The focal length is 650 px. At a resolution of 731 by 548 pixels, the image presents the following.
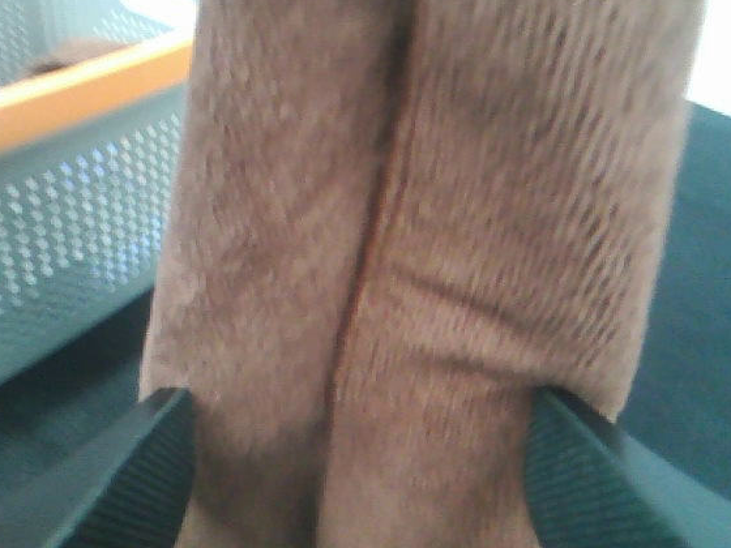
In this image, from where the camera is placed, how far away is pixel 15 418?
0.35m

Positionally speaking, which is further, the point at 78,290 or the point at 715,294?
the point at 715,294

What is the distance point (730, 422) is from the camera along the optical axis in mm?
417

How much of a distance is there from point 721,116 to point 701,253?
0.962 feet

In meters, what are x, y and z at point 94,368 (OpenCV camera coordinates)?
(-0.158, 0.055, 0.383)

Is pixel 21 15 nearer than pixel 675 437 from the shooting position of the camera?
No

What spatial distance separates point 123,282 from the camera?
427 mm

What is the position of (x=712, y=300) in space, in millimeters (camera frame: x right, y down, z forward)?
(263, 20, 503)

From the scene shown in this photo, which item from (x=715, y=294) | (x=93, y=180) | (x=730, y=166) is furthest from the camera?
(x=730, y=166)

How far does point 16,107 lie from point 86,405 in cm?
16.3

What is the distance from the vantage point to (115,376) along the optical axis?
1.254ft

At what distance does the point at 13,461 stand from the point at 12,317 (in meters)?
0.08

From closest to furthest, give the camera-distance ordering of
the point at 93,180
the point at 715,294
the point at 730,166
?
the point at 93,180, the point at 715,294, the point at 730,166

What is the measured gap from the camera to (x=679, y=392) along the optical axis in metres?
0.43

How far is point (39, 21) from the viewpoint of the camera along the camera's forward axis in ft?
1.82

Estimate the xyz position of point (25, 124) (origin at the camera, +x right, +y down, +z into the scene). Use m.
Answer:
(-0.159, -0.070, 0.306)

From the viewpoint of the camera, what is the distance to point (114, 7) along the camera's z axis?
519 mm

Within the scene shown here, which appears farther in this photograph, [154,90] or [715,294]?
[715,294]

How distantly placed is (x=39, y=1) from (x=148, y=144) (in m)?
0.26

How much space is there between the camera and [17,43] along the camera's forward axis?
0.55 metres

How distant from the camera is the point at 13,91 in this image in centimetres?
29.7

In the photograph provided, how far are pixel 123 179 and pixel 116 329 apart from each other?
0.310 ft

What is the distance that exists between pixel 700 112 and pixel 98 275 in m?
0.67
